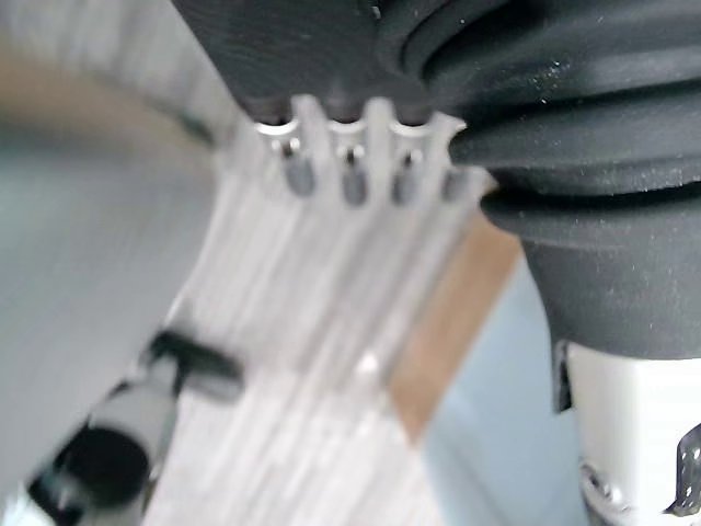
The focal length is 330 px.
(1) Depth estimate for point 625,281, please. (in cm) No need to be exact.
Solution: Roughly 7 cm from the viewpoint.
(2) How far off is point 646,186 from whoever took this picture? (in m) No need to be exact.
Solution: 0.06 m from the camera.
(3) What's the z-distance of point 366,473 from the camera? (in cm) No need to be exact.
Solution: It's 91 cm away.
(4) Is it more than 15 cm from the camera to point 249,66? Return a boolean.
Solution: false
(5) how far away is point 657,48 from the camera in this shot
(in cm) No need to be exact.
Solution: Roughly 5 cm from the viewpoint.
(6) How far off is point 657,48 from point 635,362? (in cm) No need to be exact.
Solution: I'd say 6 cm.
